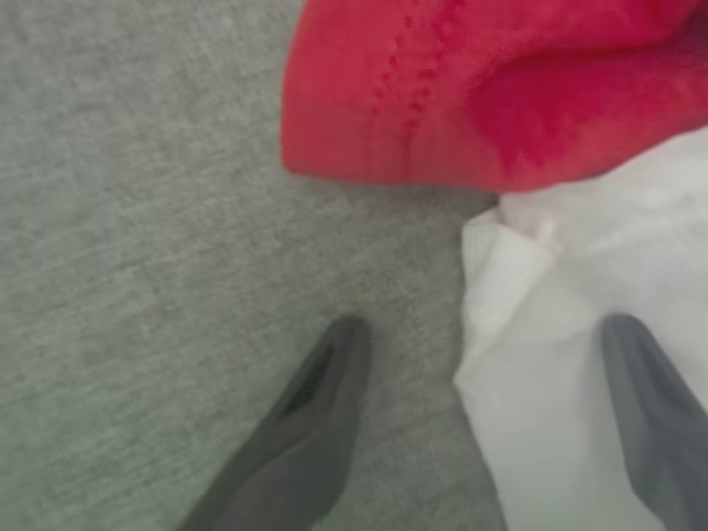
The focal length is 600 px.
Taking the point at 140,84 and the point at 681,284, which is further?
the point at 140,84

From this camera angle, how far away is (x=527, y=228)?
0.096 m

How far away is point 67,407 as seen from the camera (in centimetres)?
10.2

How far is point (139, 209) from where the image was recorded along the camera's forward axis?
0.346 ft

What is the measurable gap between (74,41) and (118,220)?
0.031 m

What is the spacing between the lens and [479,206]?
102mm

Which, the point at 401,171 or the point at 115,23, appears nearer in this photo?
the point at 401,171

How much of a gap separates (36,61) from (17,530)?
7.4 cm

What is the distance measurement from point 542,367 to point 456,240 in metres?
0.026

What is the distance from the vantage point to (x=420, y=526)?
0.317ft

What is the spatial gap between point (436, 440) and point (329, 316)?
0.027 meters

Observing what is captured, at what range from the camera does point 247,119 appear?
10.7cm

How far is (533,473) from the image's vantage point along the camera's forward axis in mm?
95

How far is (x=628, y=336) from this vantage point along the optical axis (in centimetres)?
8.6

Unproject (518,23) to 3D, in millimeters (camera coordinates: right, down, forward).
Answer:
(21, -32, 77)

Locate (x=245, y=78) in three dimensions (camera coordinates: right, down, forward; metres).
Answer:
(-0.018, -0.031, 0.108)

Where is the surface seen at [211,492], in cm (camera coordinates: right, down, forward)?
(-1.7, 2.7, 7.6)

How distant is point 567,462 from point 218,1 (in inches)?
3.87

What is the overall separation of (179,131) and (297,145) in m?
0.028

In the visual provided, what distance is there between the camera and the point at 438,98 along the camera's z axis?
78mm
